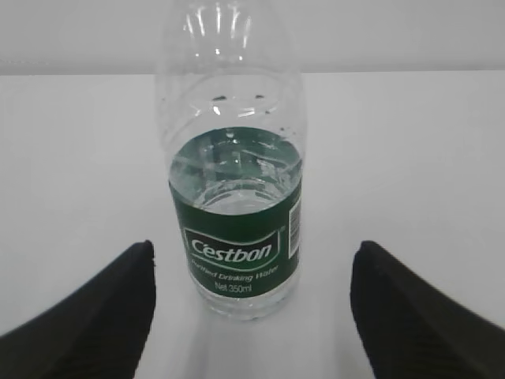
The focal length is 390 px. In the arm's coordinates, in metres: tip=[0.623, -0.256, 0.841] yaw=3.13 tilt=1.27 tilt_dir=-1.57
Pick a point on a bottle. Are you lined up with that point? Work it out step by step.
Bottle: at (233, 237)
Going straight down, the gripper lands at: (257, 368)
Gap right in the image: about -0.006 m
Gap up in the image: about 0.025 m
Image right, in the arm's axes = (cos(yaw), sin(yaw)) = (cos(3.13), sin(3.13)) = (-1.000, 0.012)
Image up, in the arm's axes = (-sin(yaw), cos(yaw)) = (-0.012, -1.000)
Move = gap right * image right + gap up * image up = -0.006 * (-1.000, 0.012) + 0.025 * (-0.012, -1.000) = (0.006, -0.025) m
New position = tip + move = (0.623, -0.256) + (0.006, -0.025) = (0.629, -0.281) m
Distance to move = sqrt(0.006^2 + (-0.025)^2) = 0.026 m
Lined up (within 0.02 m)? 0.026 >= 0.02, so no
